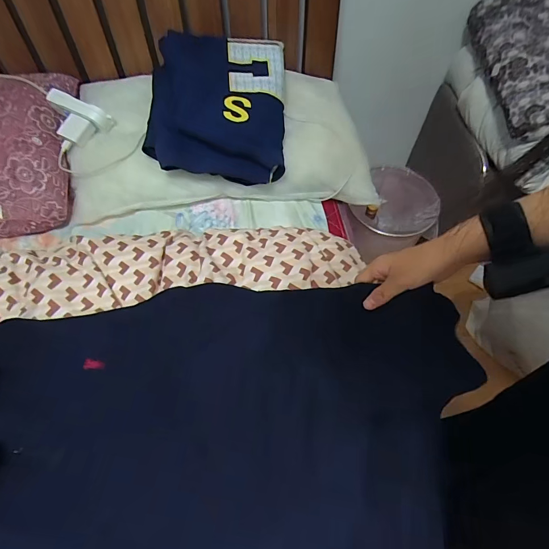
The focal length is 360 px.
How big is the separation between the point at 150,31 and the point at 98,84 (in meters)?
0.158

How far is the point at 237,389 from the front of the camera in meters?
0.387

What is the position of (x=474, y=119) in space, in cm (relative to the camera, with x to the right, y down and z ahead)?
(49.2, -38.3, 88.1)

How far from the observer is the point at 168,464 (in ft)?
1.150

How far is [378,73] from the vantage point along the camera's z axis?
1016 millimetres

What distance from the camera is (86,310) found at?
511mm

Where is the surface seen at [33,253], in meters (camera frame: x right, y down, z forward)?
(-0.382, -0.034, 0.568)

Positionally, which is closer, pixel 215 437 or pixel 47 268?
pixel 215 437

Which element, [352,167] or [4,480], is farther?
[352,167]

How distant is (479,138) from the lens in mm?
828

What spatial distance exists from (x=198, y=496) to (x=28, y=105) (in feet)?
2.371

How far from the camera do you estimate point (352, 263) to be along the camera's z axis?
56.1 centimetres

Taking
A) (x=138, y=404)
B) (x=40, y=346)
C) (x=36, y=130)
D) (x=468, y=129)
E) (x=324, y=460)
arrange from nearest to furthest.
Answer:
(x=324, y=460) < (x=138, y=404) < (x=40, y=346) < (x=36, y=130) < (x=468, y=129)

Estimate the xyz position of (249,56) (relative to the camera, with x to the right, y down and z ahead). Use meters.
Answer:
(-0.048, -0.416, 0.681)

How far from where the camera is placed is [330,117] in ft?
2.416

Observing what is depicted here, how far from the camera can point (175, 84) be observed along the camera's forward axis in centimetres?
64.1

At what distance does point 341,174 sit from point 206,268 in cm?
34.4

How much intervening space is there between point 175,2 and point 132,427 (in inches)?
29.32

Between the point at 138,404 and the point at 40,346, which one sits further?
the point at 40,346

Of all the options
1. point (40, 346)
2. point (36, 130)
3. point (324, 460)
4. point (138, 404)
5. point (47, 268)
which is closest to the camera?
point (324, 460)

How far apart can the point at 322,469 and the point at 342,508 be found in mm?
35

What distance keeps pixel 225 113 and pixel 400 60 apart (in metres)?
0.634

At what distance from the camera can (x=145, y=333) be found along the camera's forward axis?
437 mm
